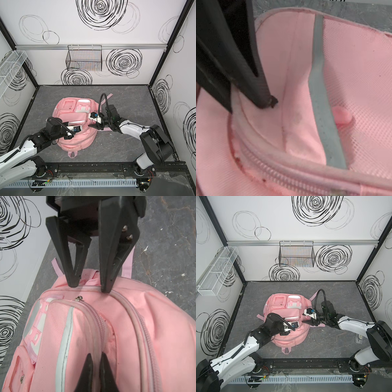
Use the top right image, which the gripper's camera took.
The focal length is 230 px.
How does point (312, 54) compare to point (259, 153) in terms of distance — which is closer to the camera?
point (259, 153)

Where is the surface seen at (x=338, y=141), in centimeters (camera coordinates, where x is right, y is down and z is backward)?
(2.2, 2.0, -10.8)

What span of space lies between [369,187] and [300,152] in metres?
0.034

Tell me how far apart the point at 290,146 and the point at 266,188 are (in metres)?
0.023

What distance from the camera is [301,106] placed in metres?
0.127

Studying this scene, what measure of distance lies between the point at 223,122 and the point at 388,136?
0.307 feet

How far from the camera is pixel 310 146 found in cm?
10.6

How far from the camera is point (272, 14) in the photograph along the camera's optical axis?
223mm

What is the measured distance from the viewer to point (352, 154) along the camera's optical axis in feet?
0.358

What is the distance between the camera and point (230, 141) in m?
0.127

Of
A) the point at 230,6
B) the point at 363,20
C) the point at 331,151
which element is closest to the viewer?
the point at 331,151

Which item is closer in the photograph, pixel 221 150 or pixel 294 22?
pixel 221 150

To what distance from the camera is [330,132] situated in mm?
112

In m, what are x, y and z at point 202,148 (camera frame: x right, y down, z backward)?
(-0.044, 0.024, -0.123)

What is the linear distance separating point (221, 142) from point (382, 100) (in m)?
0.107

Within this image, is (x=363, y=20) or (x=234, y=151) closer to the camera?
(x=234, y=151)

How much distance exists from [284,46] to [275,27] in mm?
26

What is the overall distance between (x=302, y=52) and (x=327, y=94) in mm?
58

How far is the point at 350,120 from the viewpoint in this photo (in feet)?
0.436

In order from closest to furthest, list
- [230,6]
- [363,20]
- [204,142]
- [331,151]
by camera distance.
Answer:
[331,151] → [204,142] → [230,6] → [363,20]

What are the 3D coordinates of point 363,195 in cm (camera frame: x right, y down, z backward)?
(3.0, 4.0, -9.2)

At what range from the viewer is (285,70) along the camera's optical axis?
16.5 cm

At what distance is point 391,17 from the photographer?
514 mm
